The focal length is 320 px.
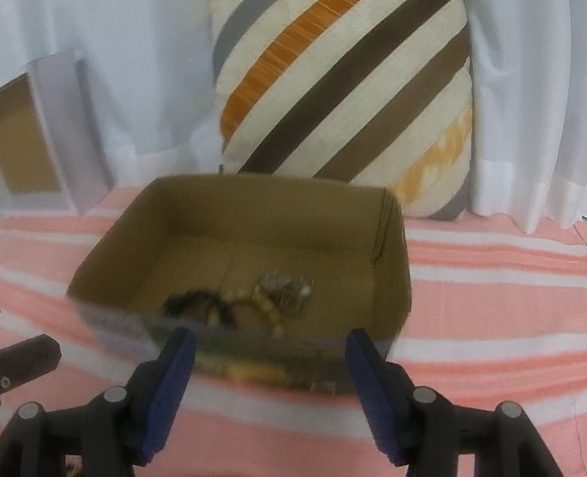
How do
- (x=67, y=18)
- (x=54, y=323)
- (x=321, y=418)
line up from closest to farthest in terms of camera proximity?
(x=321, y=418) → (x=54, y=323) → (x=67, y=18)

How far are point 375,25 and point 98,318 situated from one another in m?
0.46

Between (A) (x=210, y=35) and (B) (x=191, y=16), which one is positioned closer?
(B) (x=191, y=16)

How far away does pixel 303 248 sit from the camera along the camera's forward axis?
0.39 meters

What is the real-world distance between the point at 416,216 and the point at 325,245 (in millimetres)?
159

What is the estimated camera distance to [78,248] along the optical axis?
1.345ft

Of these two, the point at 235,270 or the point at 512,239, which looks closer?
the point at 235,270

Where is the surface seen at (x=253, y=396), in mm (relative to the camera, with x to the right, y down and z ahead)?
(-32, 132, 237)

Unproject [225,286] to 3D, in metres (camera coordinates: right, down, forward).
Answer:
(-0.075, 0.054, 0.339)

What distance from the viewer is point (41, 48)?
0.41m

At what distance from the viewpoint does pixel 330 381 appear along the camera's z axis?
217 mm

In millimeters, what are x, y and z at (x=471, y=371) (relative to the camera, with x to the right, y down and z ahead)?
(170, 123, 242)

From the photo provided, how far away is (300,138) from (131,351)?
0.32 m

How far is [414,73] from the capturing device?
0.35m

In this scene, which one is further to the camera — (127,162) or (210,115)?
(127,162)

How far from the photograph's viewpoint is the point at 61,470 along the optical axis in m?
0.05

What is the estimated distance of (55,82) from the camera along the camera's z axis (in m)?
0.37

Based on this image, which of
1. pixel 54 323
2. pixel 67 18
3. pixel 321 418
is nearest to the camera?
pixel 321 418

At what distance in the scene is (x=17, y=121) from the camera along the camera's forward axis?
48.0 centimetres

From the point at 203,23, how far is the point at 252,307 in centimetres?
42.4

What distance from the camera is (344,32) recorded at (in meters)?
0.34

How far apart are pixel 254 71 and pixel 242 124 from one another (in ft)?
0.26

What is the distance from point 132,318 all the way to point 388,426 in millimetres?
204
